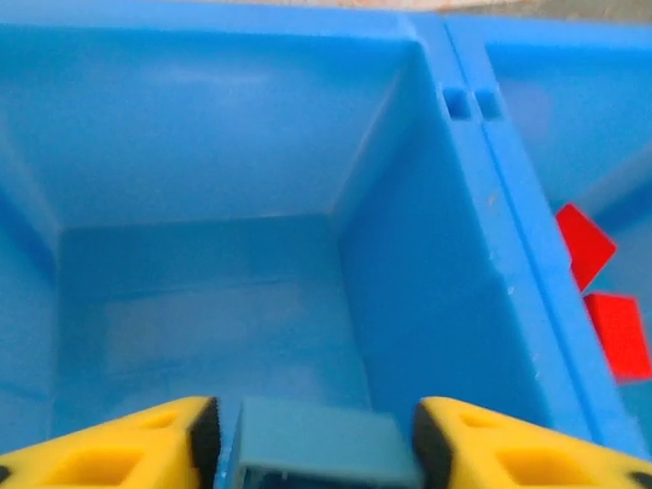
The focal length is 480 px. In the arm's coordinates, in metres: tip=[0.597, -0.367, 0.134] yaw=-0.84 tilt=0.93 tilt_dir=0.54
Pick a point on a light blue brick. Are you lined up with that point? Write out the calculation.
Light blue brick: pixel (319, 454)
Where the gripper would land, going straight down: (316, 419)
Gap right in the picture ~ -0.003 m
Gap up in the picture ~ -0.007 m
Picture right, in the arm's axes = (cos(yaw), sin(yaw)) = (cos(-0.84), sin(-0.84)) = (0.667, -0.745)
Picture up, in the arm's axes = (-sin(yaw), cos(yaw)) = (0.745, 0.667)
Move = gap right * picture right + gap up * picture up = -0.003 * (0.667, -0.745) + (-0.007) * (0.745, 0.667) = (-0.007, -0.002) m
Goal = tip + move = (0.597, -0.367) + (-0.007, -0.002) = (0.590, -0.369) m
Length of the move = sqrt((-0.007)**2 + (-0.002)**2) = 0.007 m
Lined up (within 0.02 m)? 0.007 < 0.02, so yes
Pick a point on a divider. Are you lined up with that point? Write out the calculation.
Divider: pixel (498, 231)
Where the gripper would land, going straight down: (316, 419)
Gap right in the picture ~ 0.046 m
Gap up in the picture ~ 0.046 m
Picture right, in the arm's axes = (cos(yaw), sin(yaw)) = (cos(-0.84), sin(-0.84)) = (0.667, -0.745)
Picture up, in the arm's axes = (-sin(yaw), cos(yaw)) = (0.745, 0.667)
Move = gap right * picture right + gap up * picture up = 0.046 * (0.667, -0.745) + 0.046 * (0.745, 0.667) = (0.065, -0.004) m
Goal = tip + move = (0.597, -0.367) + (0.065, -0.004) = (0.662, -0.371) m
Length of the move = sqrt(0.065**2 + (-0.004)**2) = 0.065 m
Lined up (within 0.02 m)? 0.065 >= 0.02, so no
